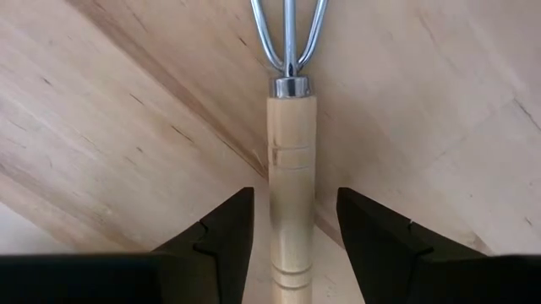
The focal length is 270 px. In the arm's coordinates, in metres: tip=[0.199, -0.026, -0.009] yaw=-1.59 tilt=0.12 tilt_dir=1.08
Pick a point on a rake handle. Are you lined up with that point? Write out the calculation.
Rake handle: at (289, 186)
Where the gripper would land: (298, 202)
Offset right in the image ≈ -0.003 m
Offset up in the image ≈ 0.010 m
Image right, in the arm's axes = (cos(yaw), sin(yaw)) = (cos(-1.59), sin(-1.59)) = (-0.019, -1.000)
Image up, in the arm's axes = (-sin(yaw), cos(yaw)) = (1.000, -0.019)
Move = offset right · image right + offset up · image up = -0.003 · (-0.019, -1.000) + 0.010 · (1.000, -0.019) = (0.010, 0.003) m
Goal = tip + move = (0.199, -0.026) + (0.010, 0.003) = (0.209, -0.023) m
Distance to move = √(0.010² + 0.003²) = 0.010 m
Lined up (within 0.02 m)? 0.010 < 0.02, so yes
